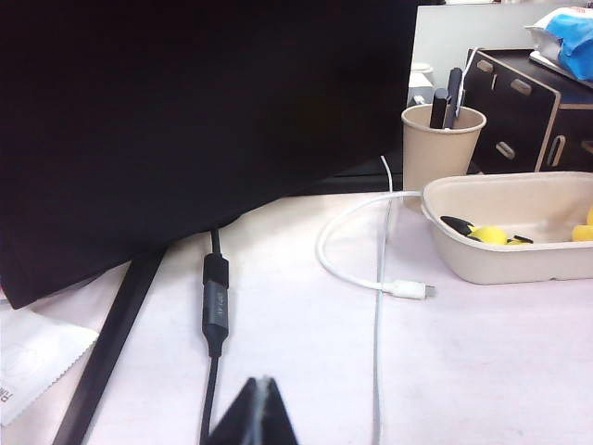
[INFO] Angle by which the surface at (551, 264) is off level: 73 degrees
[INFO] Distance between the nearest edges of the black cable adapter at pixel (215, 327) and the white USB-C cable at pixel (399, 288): 7.8 centimeters
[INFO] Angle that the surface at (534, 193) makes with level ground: 78 degrees
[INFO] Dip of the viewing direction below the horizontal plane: 33 degrees
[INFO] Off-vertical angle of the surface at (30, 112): 3 degrees
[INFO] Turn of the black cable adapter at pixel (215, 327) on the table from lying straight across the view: 83 degrees
